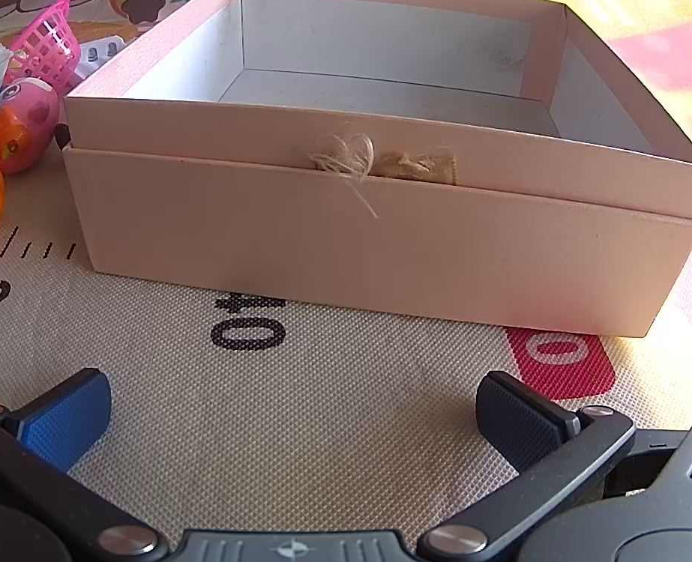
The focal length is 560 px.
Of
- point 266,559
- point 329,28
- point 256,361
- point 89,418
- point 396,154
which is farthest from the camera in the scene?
point 329,28

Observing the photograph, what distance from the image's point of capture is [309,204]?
0.516 ft

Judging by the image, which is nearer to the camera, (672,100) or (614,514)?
(614,514)

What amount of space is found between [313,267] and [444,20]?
0.207 meters

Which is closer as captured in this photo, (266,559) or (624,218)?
(266,559)

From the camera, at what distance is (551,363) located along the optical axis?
6.90 inches

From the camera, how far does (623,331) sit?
17.8cm

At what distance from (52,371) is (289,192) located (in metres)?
0.094

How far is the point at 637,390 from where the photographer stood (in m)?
0.168

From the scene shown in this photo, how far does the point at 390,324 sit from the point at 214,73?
161mm

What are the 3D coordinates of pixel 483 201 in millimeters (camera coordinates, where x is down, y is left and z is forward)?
(-21, -38, 150)

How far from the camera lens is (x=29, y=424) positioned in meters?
0.085

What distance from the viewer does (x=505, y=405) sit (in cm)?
11.6

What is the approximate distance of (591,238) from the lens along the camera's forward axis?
15.4cm

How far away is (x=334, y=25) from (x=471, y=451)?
10.54 inches

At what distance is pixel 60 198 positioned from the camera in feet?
0.731

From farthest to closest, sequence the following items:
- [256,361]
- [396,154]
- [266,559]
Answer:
[256,361], [396,154], [266,559]

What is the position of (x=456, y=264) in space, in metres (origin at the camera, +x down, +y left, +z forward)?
(-0.005, -0.033, 0.167)

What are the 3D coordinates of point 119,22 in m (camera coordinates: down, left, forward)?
(-0.236, 0.204, 0.442)

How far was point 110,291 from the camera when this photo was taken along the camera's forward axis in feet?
0.611

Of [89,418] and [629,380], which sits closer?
[89,418]

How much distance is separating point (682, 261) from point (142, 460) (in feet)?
0.563
